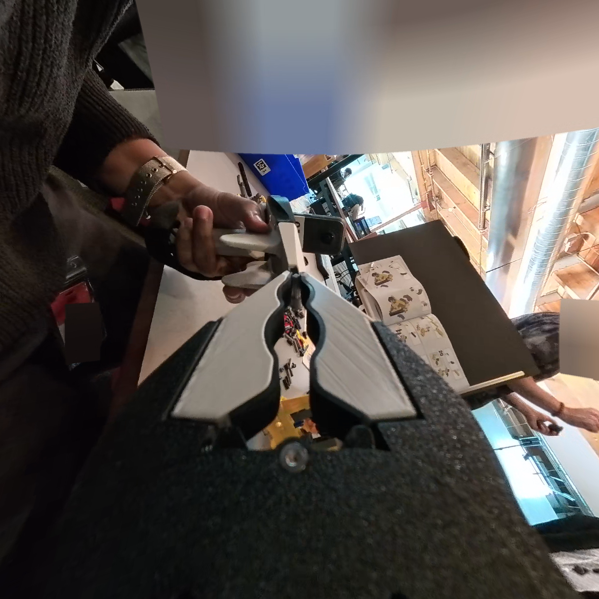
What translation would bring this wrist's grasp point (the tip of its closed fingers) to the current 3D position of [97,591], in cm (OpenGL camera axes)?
(-3.0, -5.7, 11.6)

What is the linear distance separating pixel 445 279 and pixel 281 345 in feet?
1.601

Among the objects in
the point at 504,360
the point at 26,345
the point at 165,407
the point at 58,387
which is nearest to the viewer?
the point at 165,407

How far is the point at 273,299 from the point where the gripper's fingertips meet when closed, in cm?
4.7

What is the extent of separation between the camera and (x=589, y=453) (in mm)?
4682

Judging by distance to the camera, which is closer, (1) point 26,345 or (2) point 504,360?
(1) point 26,345

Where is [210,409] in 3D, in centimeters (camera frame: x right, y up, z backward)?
(-2.3, -2.9, -6.6)

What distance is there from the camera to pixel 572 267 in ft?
12.201

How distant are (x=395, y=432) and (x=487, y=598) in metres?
0.027

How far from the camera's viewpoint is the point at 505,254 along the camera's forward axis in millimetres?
4058

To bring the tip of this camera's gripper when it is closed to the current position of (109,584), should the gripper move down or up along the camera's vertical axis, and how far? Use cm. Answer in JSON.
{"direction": "down", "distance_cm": 5.7}

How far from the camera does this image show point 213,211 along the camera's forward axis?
0.784 ft

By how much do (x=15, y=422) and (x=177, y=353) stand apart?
9.58 inches

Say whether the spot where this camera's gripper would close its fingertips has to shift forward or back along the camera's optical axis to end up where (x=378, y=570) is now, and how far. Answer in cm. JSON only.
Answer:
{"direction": "back", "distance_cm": 11.4}

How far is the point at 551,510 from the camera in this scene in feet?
15.355

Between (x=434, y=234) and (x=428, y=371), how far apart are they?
0.769 metres

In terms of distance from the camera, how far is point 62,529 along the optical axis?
45mm

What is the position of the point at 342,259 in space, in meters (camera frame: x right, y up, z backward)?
(0.506, 0.473, -2.988)

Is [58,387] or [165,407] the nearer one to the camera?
[165,407]

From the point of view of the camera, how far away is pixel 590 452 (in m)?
4.672

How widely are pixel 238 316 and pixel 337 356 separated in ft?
0.139

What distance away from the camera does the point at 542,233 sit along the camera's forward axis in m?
2.892

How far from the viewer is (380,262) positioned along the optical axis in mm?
706

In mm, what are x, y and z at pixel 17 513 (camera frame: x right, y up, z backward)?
(-210, -160, -187)

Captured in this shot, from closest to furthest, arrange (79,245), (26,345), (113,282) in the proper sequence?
1. (26,345)
2. (79,245)
3. (113,282)

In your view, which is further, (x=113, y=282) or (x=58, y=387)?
(x=113, y=282)
